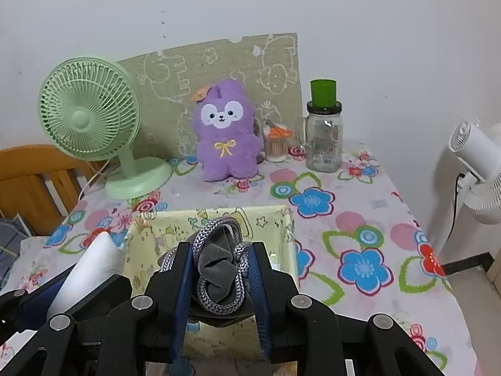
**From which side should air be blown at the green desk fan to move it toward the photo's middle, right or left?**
left

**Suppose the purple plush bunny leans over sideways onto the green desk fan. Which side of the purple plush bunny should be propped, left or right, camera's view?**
left

